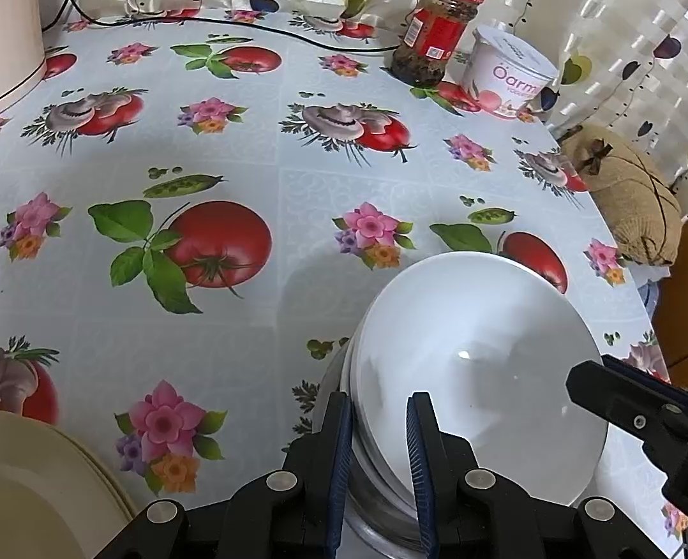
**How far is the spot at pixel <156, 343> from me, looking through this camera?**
The camera sees the spot at pixel <156, 343> at a depth of 0.192 m.

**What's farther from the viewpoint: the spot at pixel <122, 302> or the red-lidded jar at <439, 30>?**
Given the spot at pixel <122, 302> and the red-lidded jar at <439, 30>, the farther one from the lens is the red-lidded jar at <439, 30>.

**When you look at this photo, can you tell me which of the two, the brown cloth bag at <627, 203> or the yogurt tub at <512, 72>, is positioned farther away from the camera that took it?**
Between the brown cloth bag at <627, 203> and the yogurt tub at <512, 72>, the greater distance from the camera belongs to the brown cloth bag.

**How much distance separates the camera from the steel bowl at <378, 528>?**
Seen from the camera, the steel bowl at <378, 528> lies at a depth of 0.139 m.

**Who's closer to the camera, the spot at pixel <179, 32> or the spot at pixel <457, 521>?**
Looking at the spot at pixel <179, 32> and the spot at pixel <457, 521>, what sits nearer the lens is the spot at pixel <457, 521>.

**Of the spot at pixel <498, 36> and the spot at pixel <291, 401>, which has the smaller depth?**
Of the spot at pixel <498, 36> and the spot at pixel <291, 401>, the one in front from the camera's view is the spot at pixel <291, 401>.

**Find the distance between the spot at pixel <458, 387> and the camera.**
The spot at pixel <458, 387> appears at a camera distance of 0.167 m.

